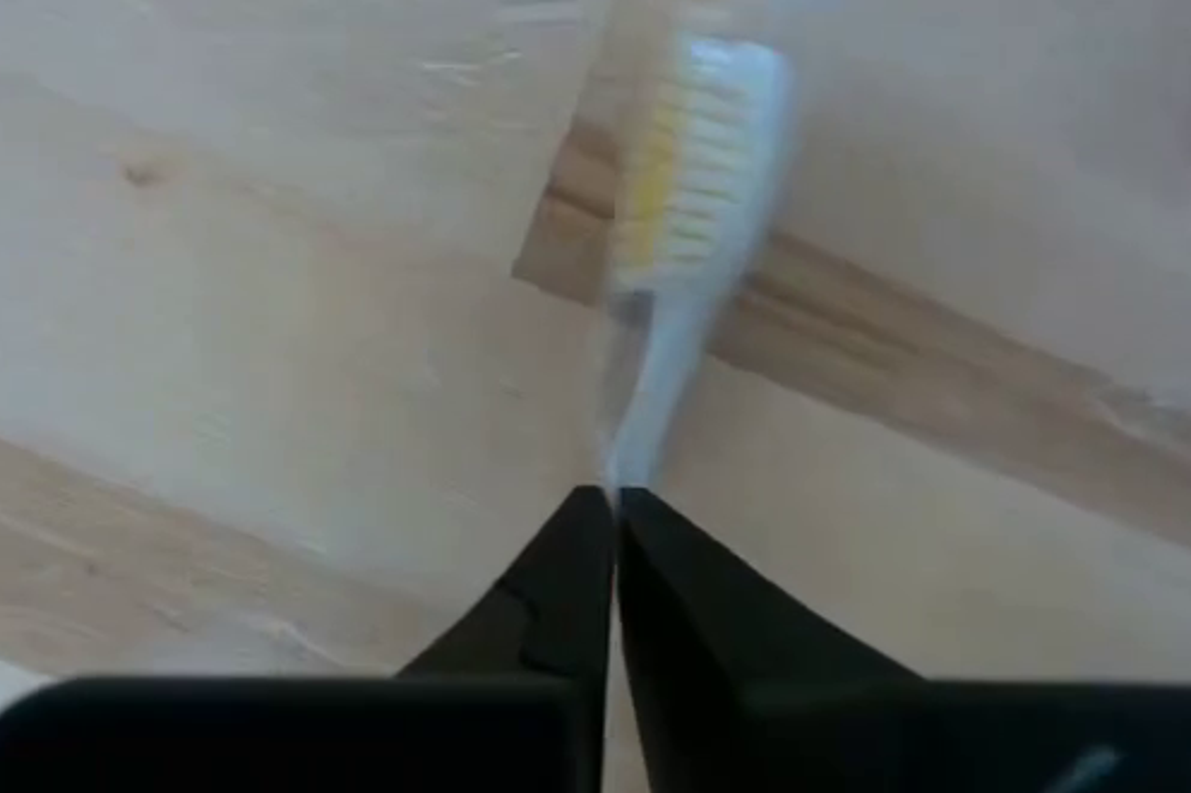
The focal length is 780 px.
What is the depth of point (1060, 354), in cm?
11.3
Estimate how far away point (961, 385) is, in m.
0.11
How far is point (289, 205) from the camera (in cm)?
10.6
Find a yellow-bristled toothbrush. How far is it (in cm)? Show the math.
Location: (707, 167)
Edges: (614, 240), (741, 276)
Apparent span = sqrt((741 - 614)^2 + (276 - 240)^2) = 132 px
Actual span ≈ 1.8 cm
Distance = focal length * actual span / apparent span = 780 * 1.8 / 132 = 10.6 cm
